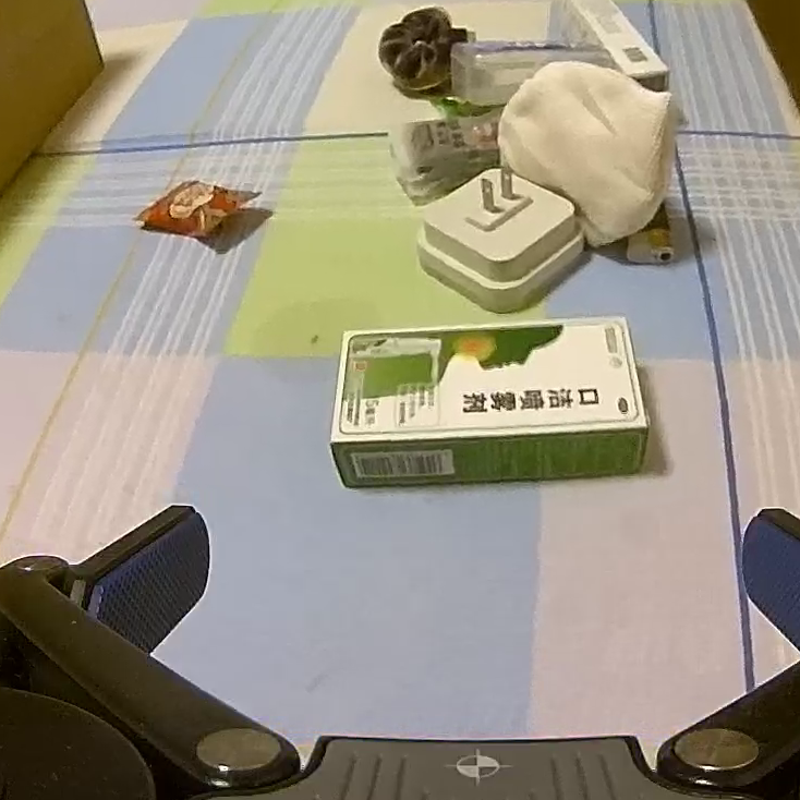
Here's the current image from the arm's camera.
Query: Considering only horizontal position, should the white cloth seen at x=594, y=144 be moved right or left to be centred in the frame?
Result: left
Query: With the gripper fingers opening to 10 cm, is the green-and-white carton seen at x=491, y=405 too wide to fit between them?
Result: No.
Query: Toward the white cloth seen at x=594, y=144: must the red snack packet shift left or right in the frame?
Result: right
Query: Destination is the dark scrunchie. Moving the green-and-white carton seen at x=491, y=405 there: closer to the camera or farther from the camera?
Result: farther
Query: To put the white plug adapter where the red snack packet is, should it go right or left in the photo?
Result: left
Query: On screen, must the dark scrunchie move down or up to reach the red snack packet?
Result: down
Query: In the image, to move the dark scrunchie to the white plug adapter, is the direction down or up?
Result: down
